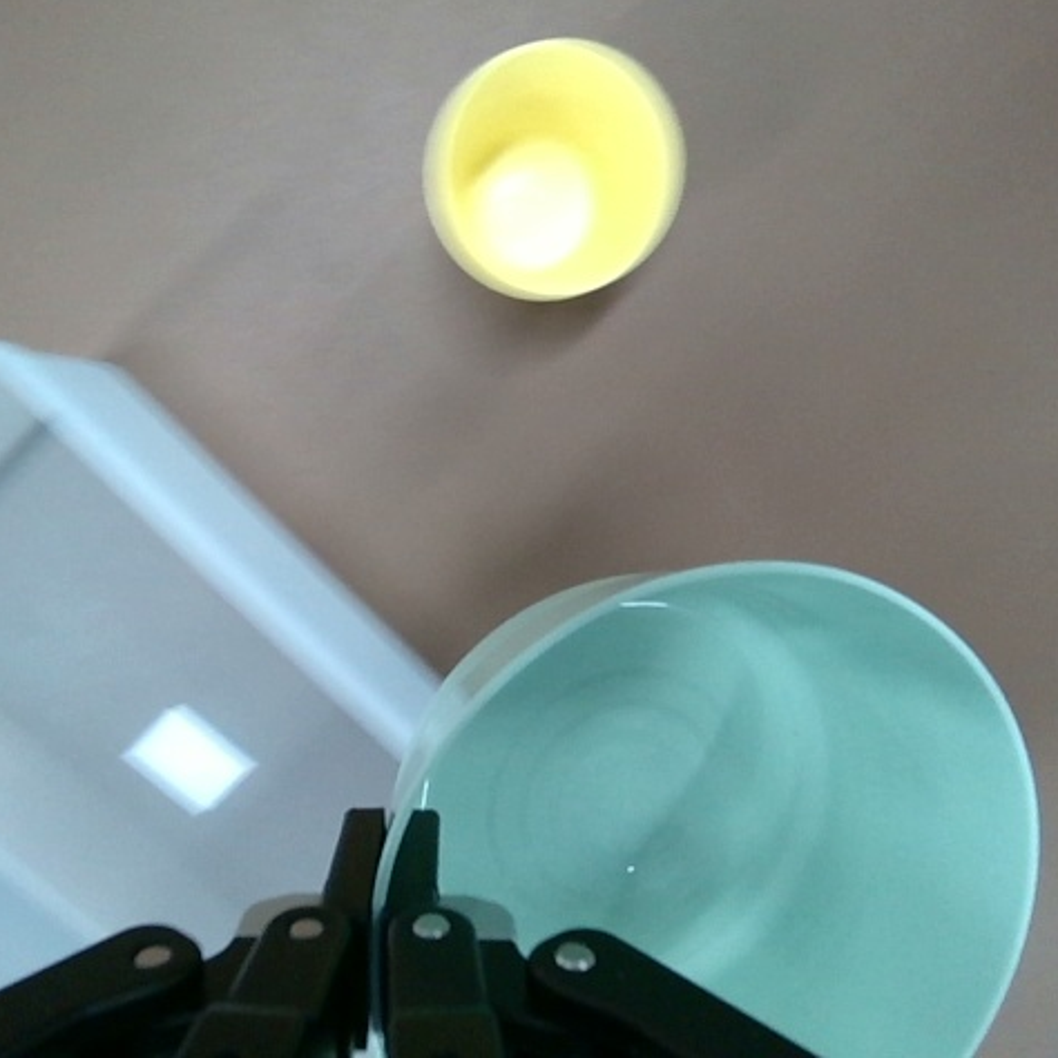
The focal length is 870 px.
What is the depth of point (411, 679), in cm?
36.6
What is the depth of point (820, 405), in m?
0.371
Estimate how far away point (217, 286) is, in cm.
35.6
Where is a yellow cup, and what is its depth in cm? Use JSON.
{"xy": [554, 170], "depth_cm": 34.6}
